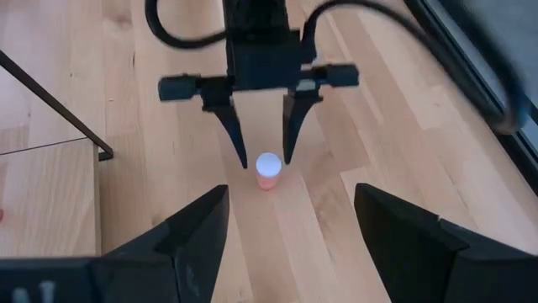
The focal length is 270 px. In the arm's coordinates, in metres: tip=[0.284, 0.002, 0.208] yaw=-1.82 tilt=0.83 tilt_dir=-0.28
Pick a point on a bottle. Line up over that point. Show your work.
Bottle: pixel (267, 171)
Going straight down, the gripper lands at: (274, 256)
Gap right in the image ≈ -0.009 m
Gap up in the image ≈ 0.076 m
Image right, in the arm's axes = (cos(yaw), sin(yaw)) = (cos(-1.82), sin(-1.82)) = (-0.247, -0.969)
Image up, in the arm's axes = (-sin(yaw), cos(yaw)) = (0.969, -0.247)
Move = gap right * image right + gap up * image up = -0.009 * (-0.247, -0.969) + 0.076 * (0.969, -0.247) = (0.076, -0.010) m
Goal = tip + move = (0.284, 0.002) + (0.076, -0.010) = (0.360, -0.008) m
Length of the move = sqrt(0.076^2 + (-0.010)^2) = 0.077 m
Lined up before the move (within 0.02 m)? 0.077 >= 0.02, so no
